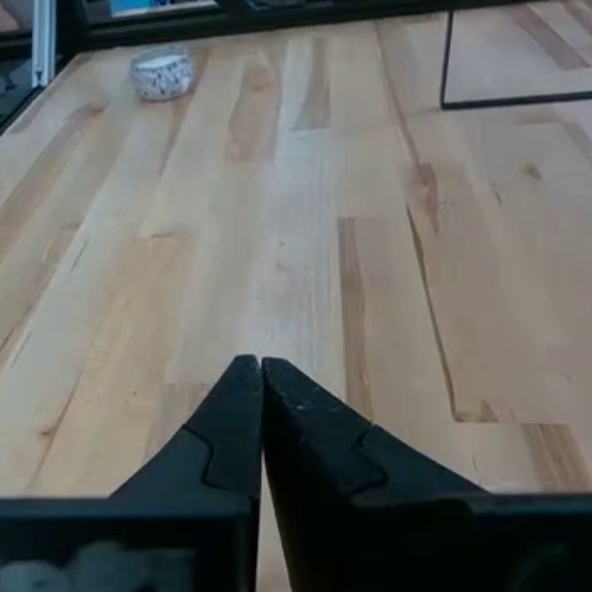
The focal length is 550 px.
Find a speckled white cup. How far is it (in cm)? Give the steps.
Position in the image: (162, 68)
Edge pixels: (132, 74), (193, 74)
Apparent size = 193 − 132 = 61 px
True size ≈ 6.0 cm
Distance = focal length × true size ÷ apparent size = 550 × 6.0 ÷ 61 = 54.1 cm
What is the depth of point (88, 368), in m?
0.28
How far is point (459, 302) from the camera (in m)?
0.28
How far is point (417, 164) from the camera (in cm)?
38.8
